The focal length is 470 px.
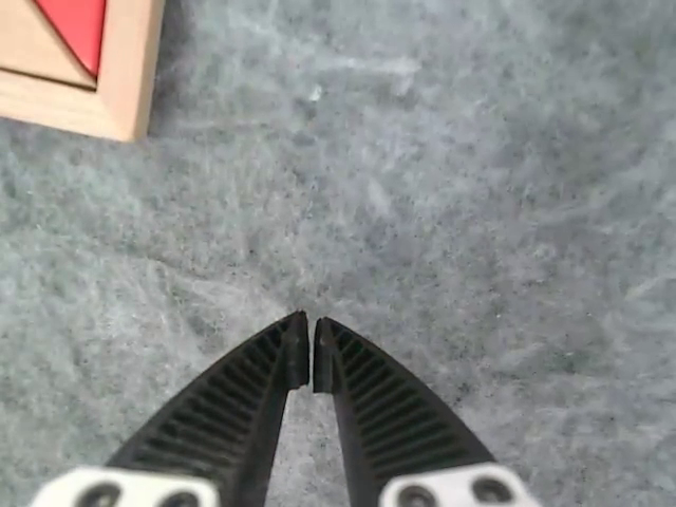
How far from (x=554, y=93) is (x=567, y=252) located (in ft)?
0.150

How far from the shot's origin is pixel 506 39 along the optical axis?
12.4 cm

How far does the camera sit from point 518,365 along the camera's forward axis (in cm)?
14.9

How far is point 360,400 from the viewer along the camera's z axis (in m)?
0.098

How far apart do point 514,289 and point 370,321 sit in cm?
4.5

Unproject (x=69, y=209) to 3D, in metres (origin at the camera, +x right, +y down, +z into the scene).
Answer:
(-0.074, -0.012, 0.127)

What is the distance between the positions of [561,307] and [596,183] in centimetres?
3.8

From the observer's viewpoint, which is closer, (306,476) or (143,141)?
(143,141)

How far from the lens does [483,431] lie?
0.154 metres

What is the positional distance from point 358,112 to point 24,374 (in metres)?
0.119

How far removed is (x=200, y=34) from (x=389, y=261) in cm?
7.7

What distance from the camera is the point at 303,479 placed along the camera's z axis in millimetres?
152

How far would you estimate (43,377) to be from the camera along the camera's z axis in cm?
13.7

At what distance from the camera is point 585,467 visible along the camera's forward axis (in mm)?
160

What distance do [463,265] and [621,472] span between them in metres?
0.095

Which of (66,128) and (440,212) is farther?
(440,212)

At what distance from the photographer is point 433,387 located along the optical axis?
0.489 ft

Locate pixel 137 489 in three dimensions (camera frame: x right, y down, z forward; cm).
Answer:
(-3.2, 3.5, 7.1)

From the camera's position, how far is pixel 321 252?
0.135 meters

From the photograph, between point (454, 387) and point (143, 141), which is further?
point (454, 387)

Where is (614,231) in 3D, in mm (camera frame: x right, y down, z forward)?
(78, -7, 141)
